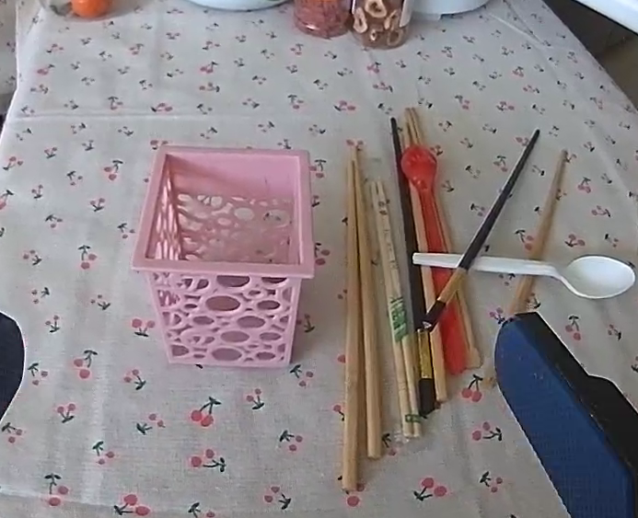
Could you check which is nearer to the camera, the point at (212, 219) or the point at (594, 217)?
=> Checking the point at (212, 219) against the point at (594, 217), the one with less depth is the point at (212, 219).
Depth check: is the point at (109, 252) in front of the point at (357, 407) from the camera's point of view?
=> no
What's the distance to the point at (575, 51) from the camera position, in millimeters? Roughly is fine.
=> The point at (575, 51) lies at roughly 546 millimetres from the camera.
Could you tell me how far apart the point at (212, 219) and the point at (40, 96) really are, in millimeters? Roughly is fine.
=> The point at (212, 219) and the point at (40, 96) are 237 millimetres apart.
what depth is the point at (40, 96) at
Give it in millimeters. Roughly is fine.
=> In this image, the depth of the point at (40, 96) is roughly 420 millimetres.
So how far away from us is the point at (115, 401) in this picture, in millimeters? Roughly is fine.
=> In this image, the depth of the point at (115, 401) is roughly 286 millimetres.
